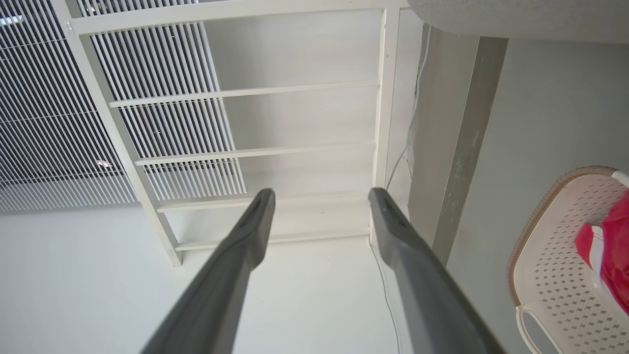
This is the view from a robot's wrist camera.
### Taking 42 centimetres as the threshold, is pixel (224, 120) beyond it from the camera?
yes

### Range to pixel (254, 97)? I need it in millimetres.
941

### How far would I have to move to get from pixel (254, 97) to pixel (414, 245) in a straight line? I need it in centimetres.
96.2

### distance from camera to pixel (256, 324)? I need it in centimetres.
93.8

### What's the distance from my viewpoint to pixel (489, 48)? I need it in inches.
20.8

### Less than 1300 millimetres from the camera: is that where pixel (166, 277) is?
yes

